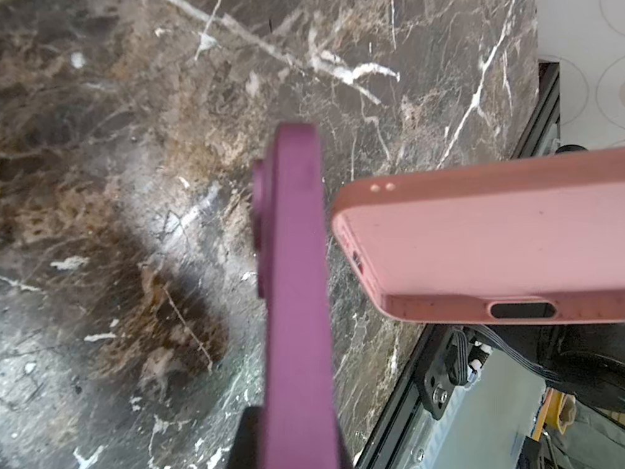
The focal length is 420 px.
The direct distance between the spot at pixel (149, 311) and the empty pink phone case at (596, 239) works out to 14.2 centimeters.
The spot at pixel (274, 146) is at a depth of 6.5 centimeters.
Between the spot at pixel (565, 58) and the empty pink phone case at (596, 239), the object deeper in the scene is the spot at pixel (565, 58).
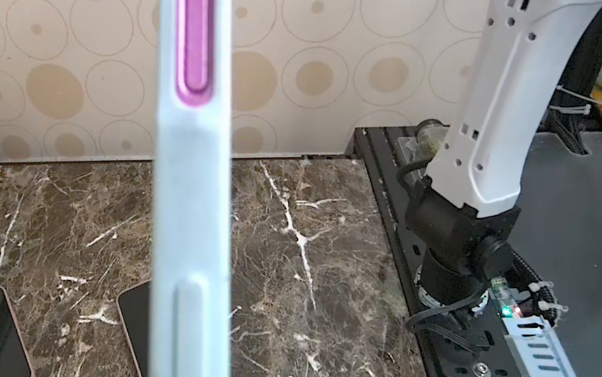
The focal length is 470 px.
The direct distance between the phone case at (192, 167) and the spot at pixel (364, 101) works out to 77.1 centimeters.
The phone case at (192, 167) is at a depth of 6.1 centimeters.
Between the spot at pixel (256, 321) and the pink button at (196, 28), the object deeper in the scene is the spot at pixel (256, 321).
